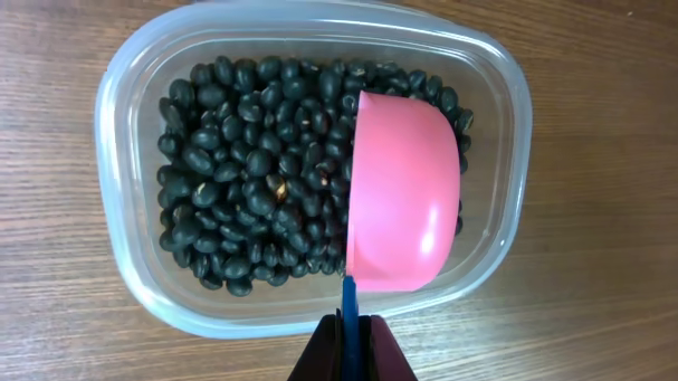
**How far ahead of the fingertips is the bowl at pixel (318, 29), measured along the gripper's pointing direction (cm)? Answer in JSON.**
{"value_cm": 6.0}

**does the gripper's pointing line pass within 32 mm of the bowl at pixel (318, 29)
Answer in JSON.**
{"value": false}

